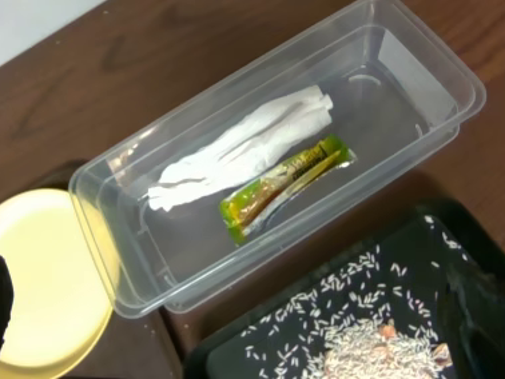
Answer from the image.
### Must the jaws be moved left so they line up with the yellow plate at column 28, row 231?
yes

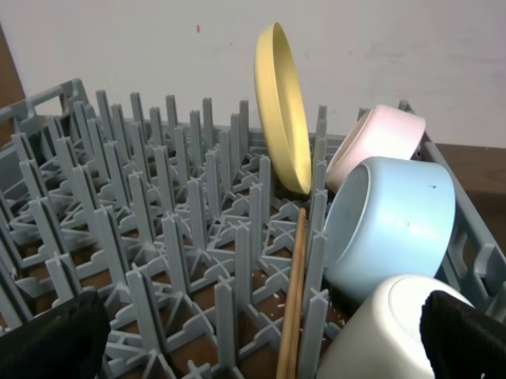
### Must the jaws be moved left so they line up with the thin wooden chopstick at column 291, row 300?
no

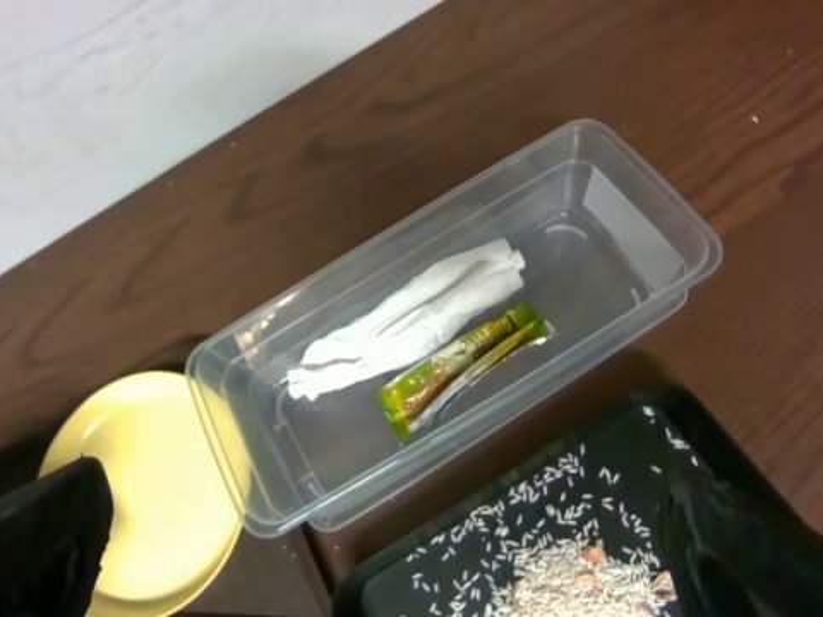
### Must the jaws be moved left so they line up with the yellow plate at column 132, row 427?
yes

